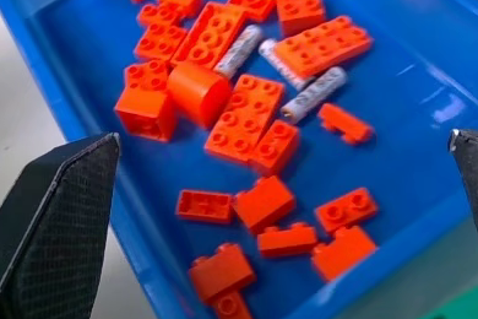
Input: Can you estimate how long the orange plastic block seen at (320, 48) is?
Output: 0.06 meters
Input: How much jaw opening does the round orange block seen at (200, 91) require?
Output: 0.04 meters
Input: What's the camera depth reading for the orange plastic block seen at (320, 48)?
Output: 0.32 meters
